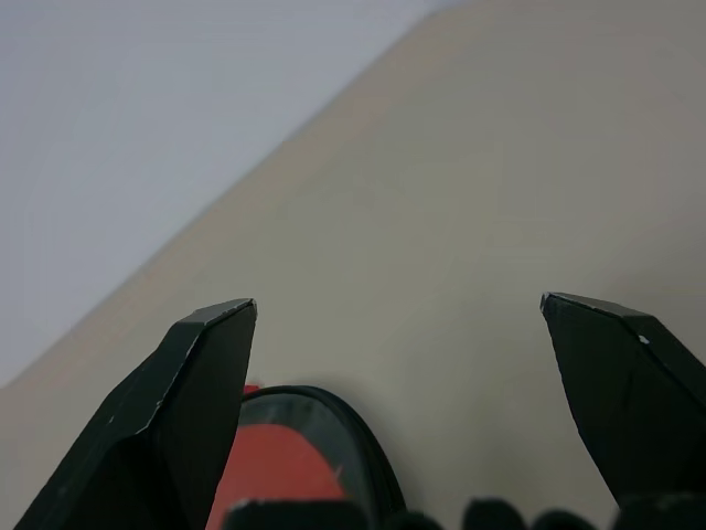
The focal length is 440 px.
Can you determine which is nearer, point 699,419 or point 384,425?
point 699,419

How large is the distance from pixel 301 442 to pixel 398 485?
0.156 feet

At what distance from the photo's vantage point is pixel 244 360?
0.092 m

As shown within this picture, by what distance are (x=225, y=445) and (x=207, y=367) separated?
17 mm

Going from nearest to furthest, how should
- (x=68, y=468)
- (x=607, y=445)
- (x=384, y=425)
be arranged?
(x=68, y=468)
(x=607, y=445)
(x=384, y=425)

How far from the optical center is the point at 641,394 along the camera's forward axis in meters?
0.068

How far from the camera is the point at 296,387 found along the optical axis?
0.208m

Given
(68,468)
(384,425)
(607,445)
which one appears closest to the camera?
(68,468)

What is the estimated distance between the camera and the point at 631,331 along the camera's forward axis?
0.071 meters

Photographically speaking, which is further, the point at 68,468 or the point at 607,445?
the point at 607,445

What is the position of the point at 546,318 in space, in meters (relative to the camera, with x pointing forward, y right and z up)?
(0.099, 0.046, -0.012)

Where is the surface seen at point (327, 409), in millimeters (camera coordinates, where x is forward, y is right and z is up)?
(191, -9, -64)

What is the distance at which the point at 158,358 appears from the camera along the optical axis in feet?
0.220

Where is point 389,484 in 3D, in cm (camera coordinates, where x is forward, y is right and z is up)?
(16.2, 1.6, -8.2)

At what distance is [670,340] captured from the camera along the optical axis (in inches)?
2.71

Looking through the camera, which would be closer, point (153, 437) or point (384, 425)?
point (153, 437)

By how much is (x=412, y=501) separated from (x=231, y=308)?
0.111 m

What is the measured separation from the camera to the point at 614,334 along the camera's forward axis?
7.4cm

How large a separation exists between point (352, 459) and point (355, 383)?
0.046 m

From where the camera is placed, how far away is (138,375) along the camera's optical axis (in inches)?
2.53

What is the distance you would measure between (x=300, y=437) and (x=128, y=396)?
0.473 feet

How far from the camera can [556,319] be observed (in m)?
0.095
